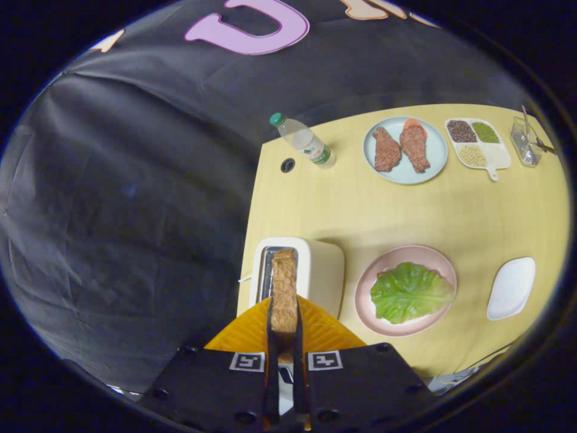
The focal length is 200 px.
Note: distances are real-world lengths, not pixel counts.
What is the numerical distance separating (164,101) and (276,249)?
73.1 centimetres

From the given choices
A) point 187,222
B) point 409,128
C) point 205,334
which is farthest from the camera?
point 205,334

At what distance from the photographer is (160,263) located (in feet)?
2.012

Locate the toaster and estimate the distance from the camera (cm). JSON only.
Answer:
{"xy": [312, 270], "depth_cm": 29.1}

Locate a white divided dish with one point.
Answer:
(495,157)

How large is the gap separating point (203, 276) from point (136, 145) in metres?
0.655

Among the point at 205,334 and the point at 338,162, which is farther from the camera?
the point at 205,334

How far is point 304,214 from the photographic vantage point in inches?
20.72

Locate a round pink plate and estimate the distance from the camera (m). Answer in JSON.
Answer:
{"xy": [365, 295], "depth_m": 0.355}

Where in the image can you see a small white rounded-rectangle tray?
[511,287]

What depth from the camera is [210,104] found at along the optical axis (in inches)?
23.14

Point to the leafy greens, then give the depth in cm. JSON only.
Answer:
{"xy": [408, 292], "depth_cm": 29.5}

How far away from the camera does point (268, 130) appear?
75.5cm

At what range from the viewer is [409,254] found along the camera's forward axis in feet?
1.068

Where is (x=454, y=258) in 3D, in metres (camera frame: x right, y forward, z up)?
(0.325, 0.276, -0.090)

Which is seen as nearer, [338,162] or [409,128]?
[409,128]

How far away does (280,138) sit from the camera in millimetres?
698

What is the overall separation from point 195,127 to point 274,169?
1.232ft

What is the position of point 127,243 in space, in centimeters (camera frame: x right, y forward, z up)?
(-56.3, 51.5, -10.2)

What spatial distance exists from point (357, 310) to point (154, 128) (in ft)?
2.846

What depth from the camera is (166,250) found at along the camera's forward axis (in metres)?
0.628

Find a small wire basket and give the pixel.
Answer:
(525,144)

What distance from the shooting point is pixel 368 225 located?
1.353 ft
